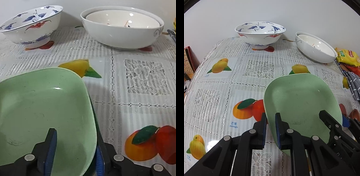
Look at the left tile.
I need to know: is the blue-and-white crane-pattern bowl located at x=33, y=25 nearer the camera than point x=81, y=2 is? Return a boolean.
true
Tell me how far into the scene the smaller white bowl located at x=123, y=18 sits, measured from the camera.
approx. 0.338 m
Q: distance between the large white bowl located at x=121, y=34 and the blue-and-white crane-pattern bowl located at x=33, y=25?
approx. 0.177 m
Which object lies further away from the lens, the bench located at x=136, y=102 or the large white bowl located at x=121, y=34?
the large white bowl
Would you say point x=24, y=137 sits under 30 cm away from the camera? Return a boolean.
true
